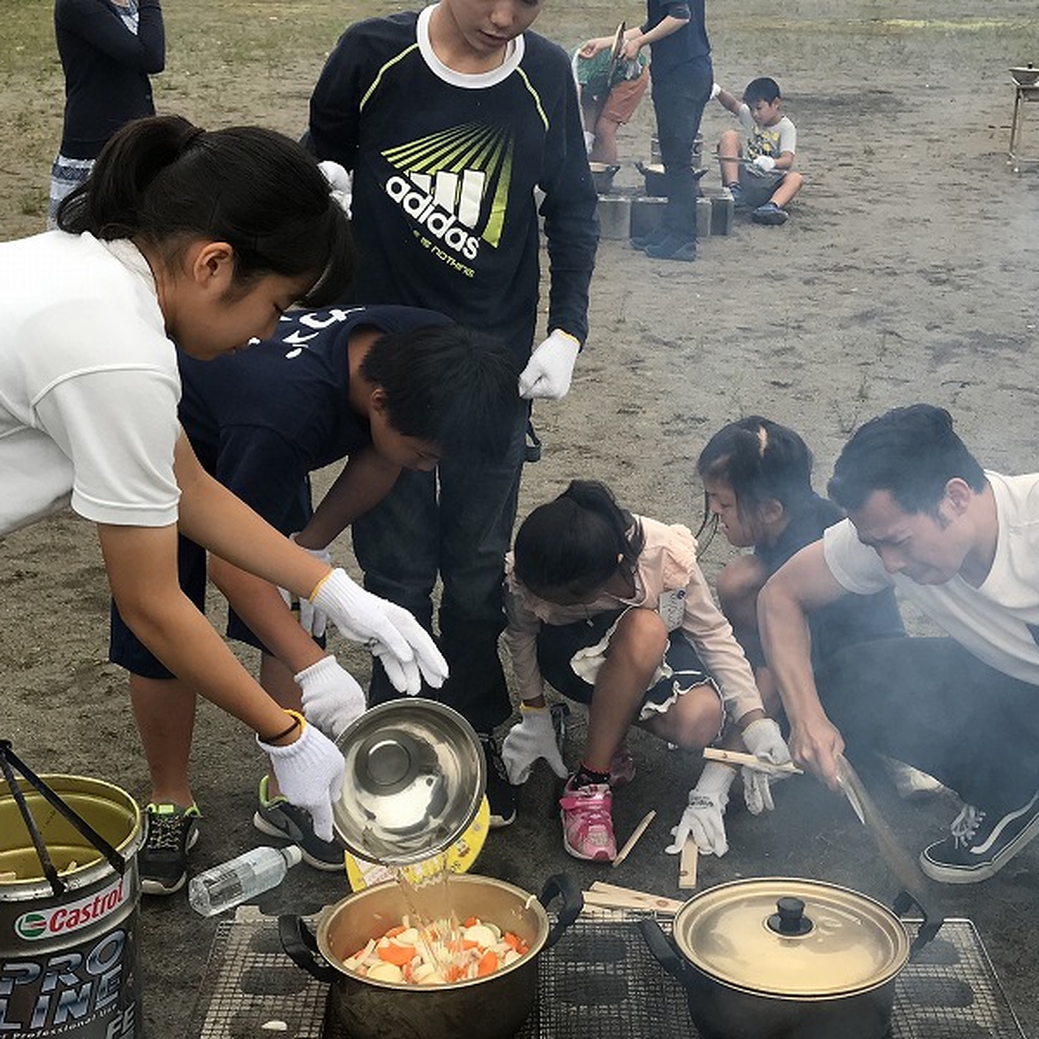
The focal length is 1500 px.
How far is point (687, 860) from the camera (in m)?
3.682
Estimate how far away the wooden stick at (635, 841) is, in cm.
382.8
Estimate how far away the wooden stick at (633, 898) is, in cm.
332.0
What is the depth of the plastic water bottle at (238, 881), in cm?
329.5
